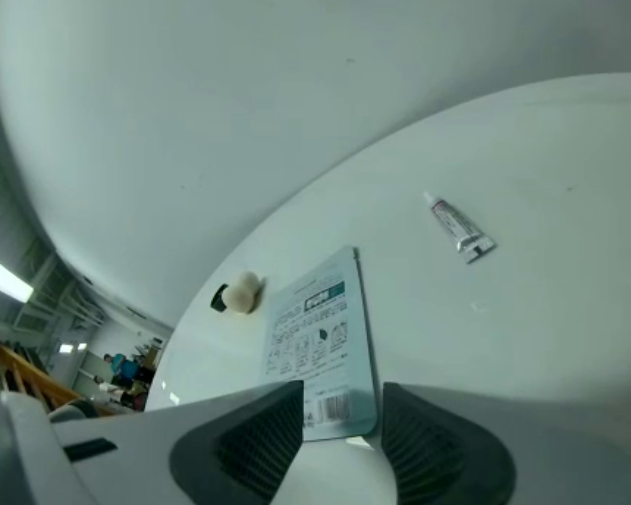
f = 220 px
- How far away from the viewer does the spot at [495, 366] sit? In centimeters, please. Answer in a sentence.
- The spot at [495, 366] sits 6.8 centimeters from the camera.
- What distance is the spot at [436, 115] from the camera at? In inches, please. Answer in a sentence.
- The depth of the spot at [436, 115] is 10.2 inches.
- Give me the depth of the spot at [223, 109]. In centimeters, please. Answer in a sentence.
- Measured from the camera, the spot at [223, 109] is 38.4 centimeters away.
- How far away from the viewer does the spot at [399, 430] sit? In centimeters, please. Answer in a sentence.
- The spot at [399, 430] has a depth from the camera of 6.8 centimeters.
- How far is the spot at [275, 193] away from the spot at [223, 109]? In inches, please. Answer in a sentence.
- A straight line from the spot at [275, 193] to the spot at [223, 109] would be 8.0 inches long.
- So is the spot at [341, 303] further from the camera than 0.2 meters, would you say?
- No
